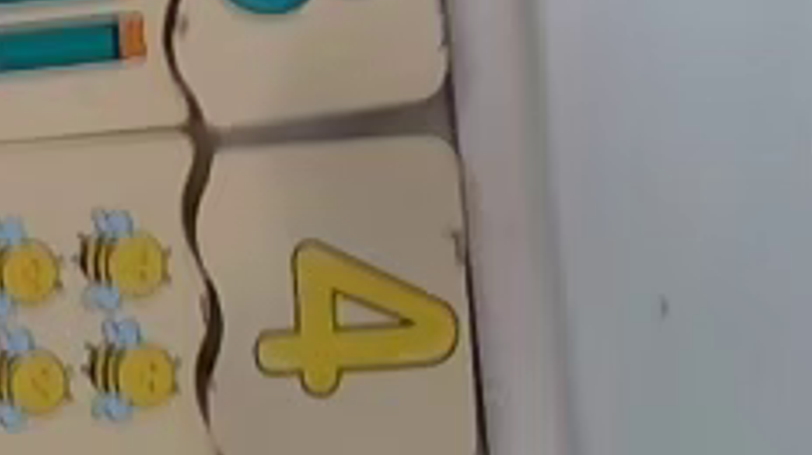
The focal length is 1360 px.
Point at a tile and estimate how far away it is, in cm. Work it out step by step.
Pixel: (327, 243)
Edges: (223, 321), (467, 306)
Size in the image = √((467 − 223)² + (321 − 306)²) = 244 px
True size ≈ 2.6 cm
Distance = focal length × true size ÷ size in the image = 1360 × 2.6 ÷ 244 = 14.5 cm
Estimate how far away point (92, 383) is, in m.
0.143
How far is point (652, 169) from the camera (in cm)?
14.2
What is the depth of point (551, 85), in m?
0.142
